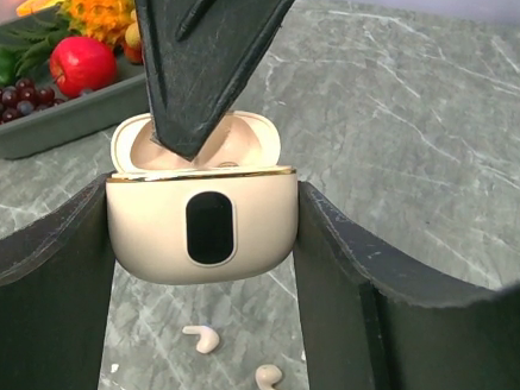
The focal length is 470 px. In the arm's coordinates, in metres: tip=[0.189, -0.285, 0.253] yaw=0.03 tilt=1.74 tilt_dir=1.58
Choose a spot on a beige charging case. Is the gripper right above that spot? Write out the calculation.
Beige charging case: pixel (211, 218)
Spot straight below the gripper: (210, 190)
Gap right in the picture: about 0.003 m
Gap up in the picture: about -0.024 m
Picture right, in the arm's axes = (cos(yaw), sin(yaw)) = (cos(0.03), sin(0.03)) = (1.000, 0.030)
Picture up, in the arm's axes = (-sin(yaw), cos(yaw)) = (-0.030, 1.000)
Move = gap right * picture right + gap up * picture up = 0.003 * (1.000, 0.030) + (-0.024) * (-0.030, 1.000) = (0.004, -0.024) m
Target = tip + move = (0.189, -0.285) + (0.004, -0.024) = (0.193, -0.309) m
Length of the move = sqrt(0.004^2 + (-0.024)^2) = 0.024 m
Lined up (within 0.02 m)? 0.024 >= 0.02, so no
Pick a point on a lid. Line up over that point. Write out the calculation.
Lid: pixel (245, 140)
Spot straight below the gripper: (210, 190)
Gap right in the picture: about 0.012 m
Gap up in the picture: about 0.009 m
Picture right, in the arm's axes = (cos(yaw), sin(yaw)) = (cos(0.03), sin(0.03)) = (1.000, 0.030)
Picture up, in the arm's axes = (-sin(yaw), cos(yaw)) = (-0.030, 1.000)
Move = gap right * picture right + gap up * picture up = 0.012 * (1.000, 0.030) + 0.009 * (-0.030, 1.000) = (0.012, 0.009) m
Target = tip + move = (0.189, -0.285) + (0.012, 0.009) = (0.201, -0.276) m
Length of the move = sqrt(0.012^2 + 0.009^2) = 0.015 m
Lined up before the move (within 0.02 m)? 0.015 < 0.02, so yes
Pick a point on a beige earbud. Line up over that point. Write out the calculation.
Beige earbud: pixel (208, 343)
Spot straight below the gripper: (210, 190)
Gap right in the picture: about -0.038 m
Gap up in the picture: about 0.058 m, ignoring height (the point only appears below the landing spot because of the viewpoint)
Picture right, in the arm's axes = (cos(yaw), sin(yaw)) = (cos(0.03), sin(0.03)) = (1.000, 0.030)
Picture up, in the arm's axes = (-sin(yaw), cos(yaw)) = (-0.030, 1.000)
Move = gap right * picture right + gap up * picture up = -0.038 * (1.000, 0.030) + 0.058 * (-0.030, 1.000) = (-0.040, 0.057) m
Target = tip + move = (0.189, -0.285) + (-0.040, 0.057) = (0.149, -0.228) m
Length of the move = sqrt((-0.040)^2 + 0.057^2) = 0.070 m
Lined up before the move (within 0.02 m)? 0.070 >= 0.02, so no
